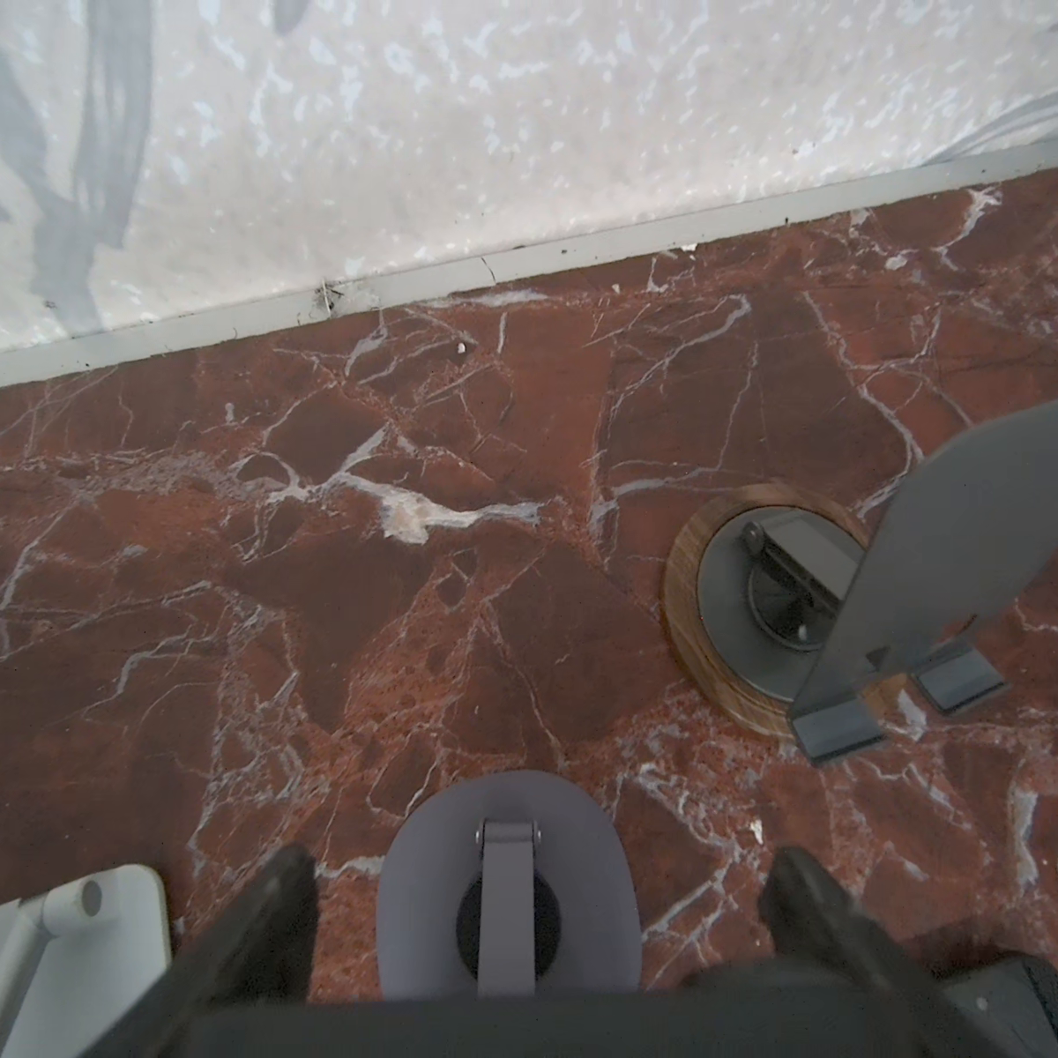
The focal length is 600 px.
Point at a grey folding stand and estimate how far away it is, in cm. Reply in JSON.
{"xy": [505, 912], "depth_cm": 17.3}
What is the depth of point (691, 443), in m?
0.257
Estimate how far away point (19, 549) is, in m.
0.233
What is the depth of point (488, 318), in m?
0.277
